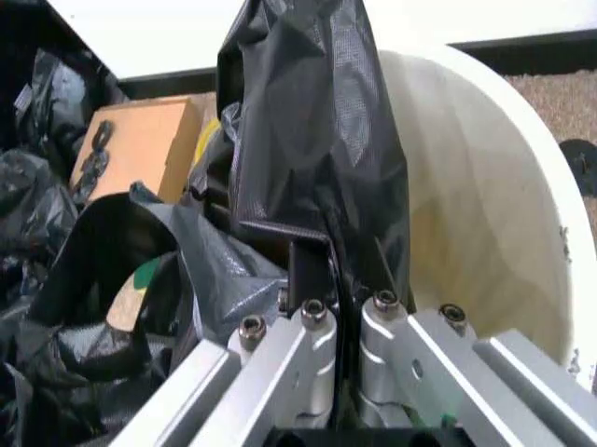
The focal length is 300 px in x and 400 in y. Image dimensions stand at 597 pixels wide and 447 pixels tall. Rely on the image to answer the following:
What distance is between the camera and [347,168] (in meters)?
0.127

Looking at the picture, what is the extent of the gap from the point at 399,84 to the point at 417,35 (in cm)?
25.9

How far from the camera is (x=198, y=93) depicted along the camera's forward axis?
70.4cm

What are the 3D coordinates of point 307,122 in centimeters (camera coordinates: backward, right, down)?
(-13.2, 0.5, -3.5)

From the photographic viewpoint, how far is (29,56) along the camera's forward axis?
2.259ft

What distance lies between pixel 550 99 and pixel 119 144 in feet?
2.564

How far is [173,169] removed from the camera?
60.4 centimetres

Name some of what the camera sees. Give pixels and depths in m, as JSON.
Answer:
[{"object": "garbage bag", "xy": [317, 140], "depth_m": 0.130}]

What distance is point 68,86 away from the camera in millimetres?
702

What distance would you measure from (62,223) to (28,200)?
87 millimetres

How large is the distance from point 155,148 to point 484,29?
1.935 ft

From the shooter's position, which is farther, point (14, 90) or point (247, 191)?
point (14, 90)

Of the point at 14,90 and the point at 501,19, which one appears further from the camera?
the point at 14,90

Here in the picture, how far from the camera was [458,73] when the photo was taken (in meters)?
0.213

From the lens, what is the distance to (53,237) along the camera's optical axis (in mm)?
654

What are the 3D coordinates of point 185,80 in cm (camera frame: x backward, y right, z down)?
(-68.7, -25.0, -25.3)

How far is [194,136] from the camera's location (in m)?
0.646
